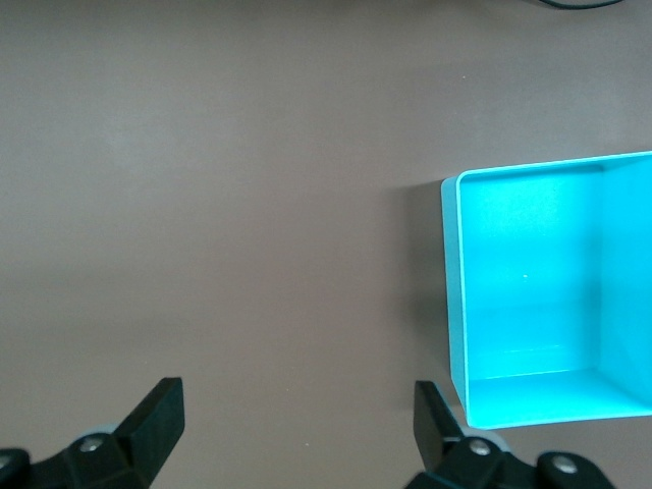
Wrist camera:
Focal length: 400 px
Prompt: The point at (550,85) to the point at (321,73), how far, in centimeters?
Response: 30.0cm.

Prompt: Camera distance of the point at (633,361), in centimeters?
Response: 50.4cm.

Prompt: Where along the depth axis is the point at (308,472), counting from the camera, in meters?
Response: 0.610m.

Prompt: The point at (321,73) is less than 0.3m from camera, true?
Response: No.

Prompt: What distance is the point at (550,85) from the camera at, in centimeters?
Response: 51.1cm.

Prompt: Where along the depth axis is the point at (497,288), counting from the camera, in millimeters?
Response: 558mm.

